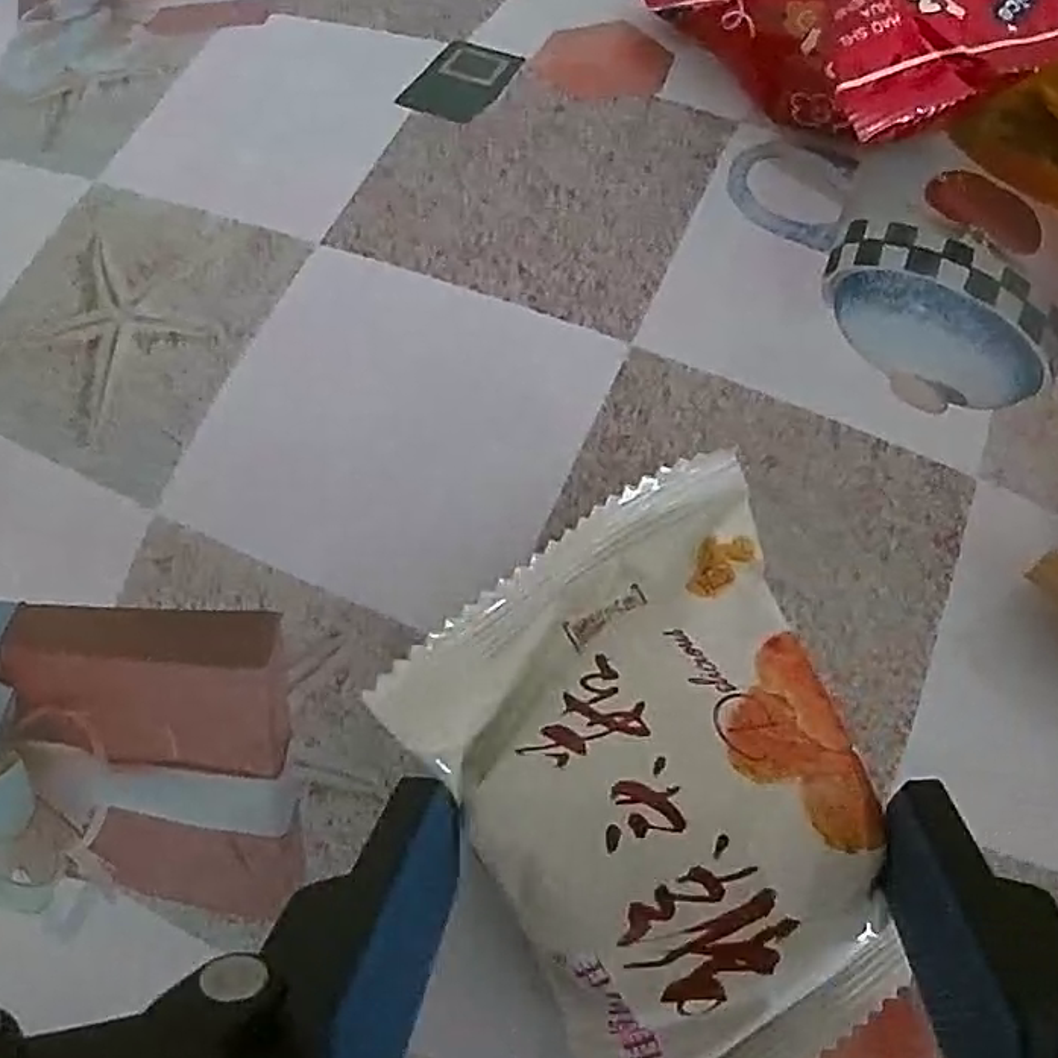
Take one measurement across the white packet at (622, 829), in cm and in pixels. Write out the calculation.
Actual size ~ 4.9 cm
Edge pixels: (504, 891), (837, 719)
Size in the image = sqrt((837 - 504)**2 + (891 - 719)**2) = 375 px
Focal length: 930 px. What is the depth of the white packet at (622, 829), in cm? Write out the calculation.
Depth = focal length * actual size / size in the image = 930 * 4.9 / 375 = 12.2 cm
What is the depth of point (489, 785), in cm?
11.8
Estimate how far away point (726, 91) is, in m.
0.189
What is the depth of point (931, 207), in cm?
18.2
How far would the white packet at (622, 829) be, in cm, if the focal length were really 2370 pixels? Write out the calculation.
Depth = focal length * actual size / size in the image = 2370 * 4.9 / 375 = 31.0 cm
